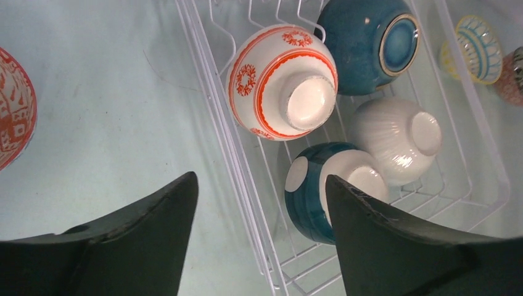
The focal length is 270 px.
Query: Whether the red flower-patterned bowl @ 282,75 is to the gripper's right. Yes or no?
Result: yes
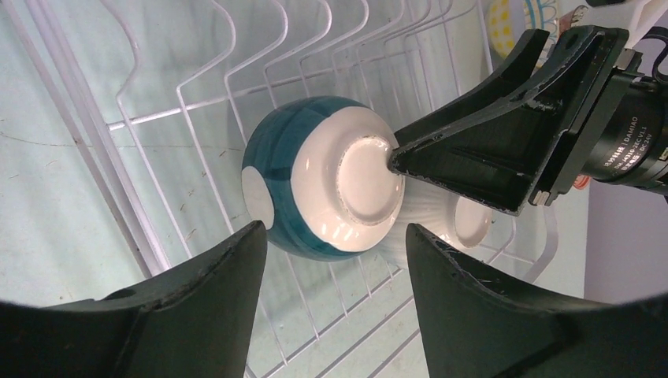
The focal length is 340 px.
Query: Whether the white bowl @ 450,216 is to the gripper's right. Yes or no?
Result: yes
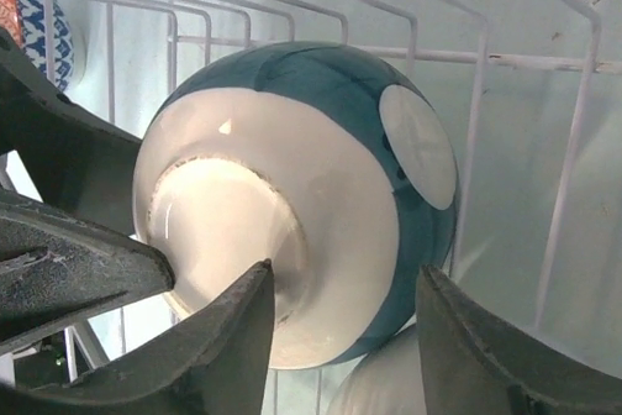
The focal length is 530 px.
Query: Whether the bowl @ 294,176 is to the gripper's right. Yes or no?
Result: no
